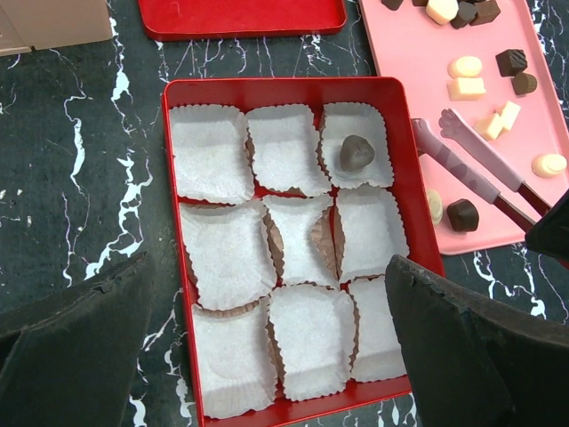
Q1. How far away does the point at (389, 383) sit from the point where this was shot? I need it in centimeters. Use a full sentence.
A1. The point at (389, 383) sits 30.8 cm from the camera.

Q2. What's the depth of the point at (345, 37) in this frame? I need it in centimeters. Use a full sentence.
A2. From the lens, the point at (345, 37) is about 39.9 cm away.

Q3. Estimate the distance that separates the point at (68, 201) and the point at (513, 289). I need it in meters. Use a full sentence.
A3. Going straight from the point at (68, 201) to the point at (513, 289) covers 0.420 m.

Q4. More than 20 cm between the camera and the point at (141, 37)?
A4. Yes

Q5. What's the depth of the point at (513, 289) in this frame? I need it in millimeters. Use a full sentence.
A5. Looking through the camera, the point at (513, 289) is about 389 mm away.

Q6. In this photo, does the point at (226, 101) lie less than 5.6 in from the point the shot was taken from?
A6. No

